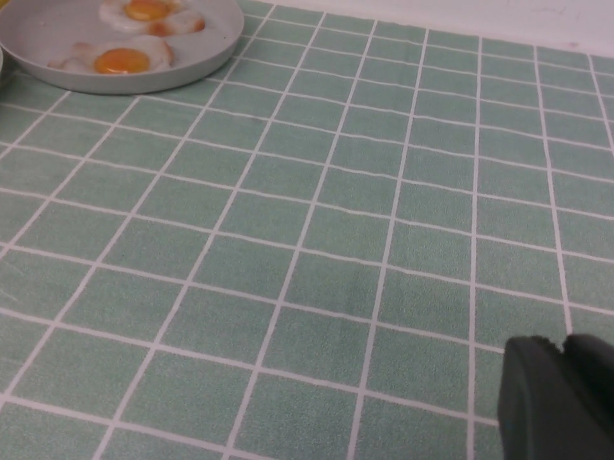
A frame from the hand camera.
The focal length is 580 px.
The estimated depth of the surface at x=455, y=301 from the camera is 299 millimetres.
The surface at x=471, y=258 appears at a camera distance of 323 millimetres.
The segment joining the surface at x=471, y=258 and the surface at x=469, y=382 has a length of 83 millimetres.
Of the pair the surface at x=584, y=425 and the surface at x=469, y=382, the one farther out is the surface at x=469, y=382.
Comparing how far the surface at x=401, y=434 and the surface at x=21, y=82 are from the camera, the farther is the surface at x=21, y=82.
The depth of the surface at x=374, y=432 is 242 millimetres.
